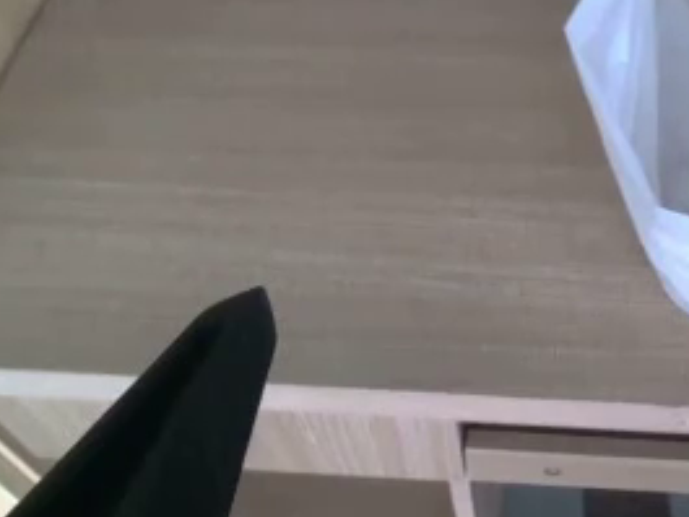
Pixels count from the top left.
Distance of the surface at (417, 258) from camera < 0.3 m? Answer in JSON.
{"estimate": false}
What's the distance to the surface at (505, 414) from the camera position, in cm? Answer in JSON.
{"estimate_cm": 42.1}
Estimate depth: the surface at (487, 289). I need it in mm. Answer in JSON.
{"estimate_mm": 459}
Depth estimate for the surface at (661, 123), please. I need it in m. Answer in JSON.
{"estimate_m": 0.486}
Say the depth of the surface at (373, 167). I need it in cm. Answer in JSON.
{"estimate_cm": 52.7}
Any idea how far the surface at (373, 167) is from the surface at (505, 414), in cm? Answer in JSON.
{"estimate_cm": 17.9}
